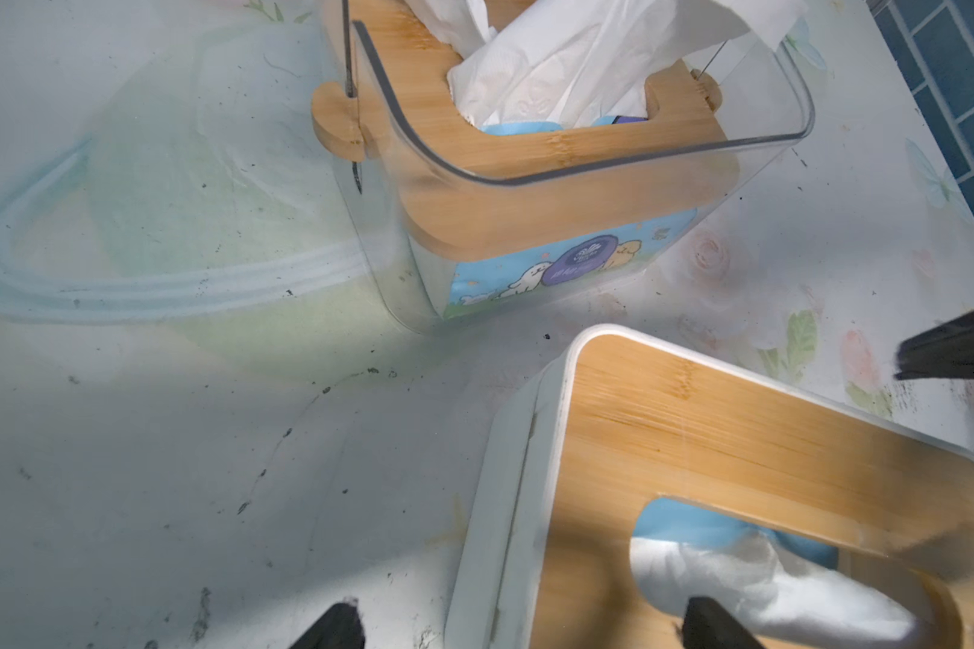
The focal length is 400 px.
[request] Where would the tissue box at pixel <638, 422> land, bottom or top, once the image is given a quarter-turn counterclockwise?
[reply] Top
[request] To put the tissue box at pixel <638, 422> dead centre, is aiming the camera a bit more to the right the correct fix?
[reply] Yes
